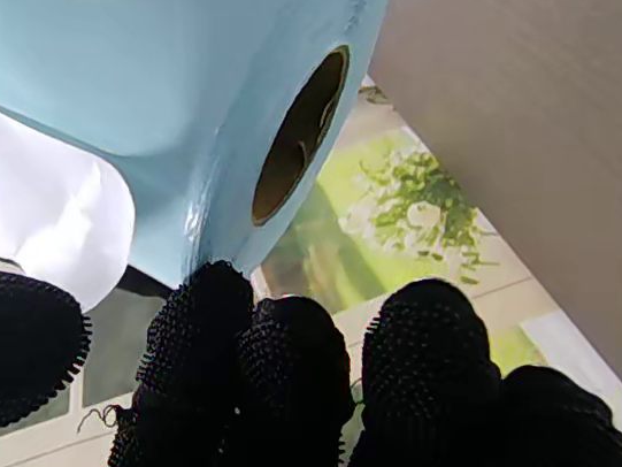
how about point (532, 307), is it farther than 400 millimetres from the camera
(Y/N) Y
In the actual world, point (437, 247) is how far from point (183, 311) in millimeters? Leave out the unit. 497
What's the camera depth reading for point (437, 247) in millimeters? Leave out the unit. 602
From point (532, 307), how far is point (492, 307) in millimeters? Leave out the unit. 29
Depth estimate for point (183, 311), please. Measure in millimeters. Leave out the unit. 123
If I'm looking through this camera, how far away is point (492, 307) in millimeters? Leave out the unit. 545
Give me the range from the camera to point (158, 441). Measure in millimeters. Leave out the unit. 112
